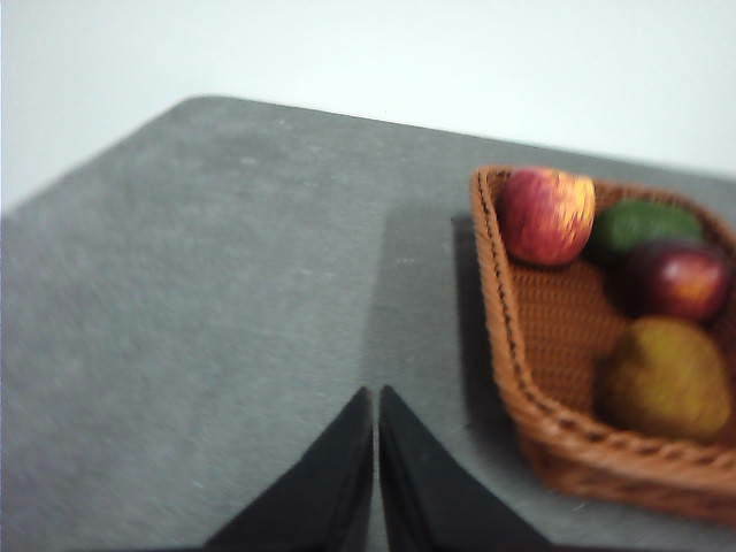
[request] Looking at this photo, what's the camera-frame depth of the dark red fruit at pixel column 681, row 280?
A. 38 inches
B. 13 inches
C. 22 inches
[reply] B
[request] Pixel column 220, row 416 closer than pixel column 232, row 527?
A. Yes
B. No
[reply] B
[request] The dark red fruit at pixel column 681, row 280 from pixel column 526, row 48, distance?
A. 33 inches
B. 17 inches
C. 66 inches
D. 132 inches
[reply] B
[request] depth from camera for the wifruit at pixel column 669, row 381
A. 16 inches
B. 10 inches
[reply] B
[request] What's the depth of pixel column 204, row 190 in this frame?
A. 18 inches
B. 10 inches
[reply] A
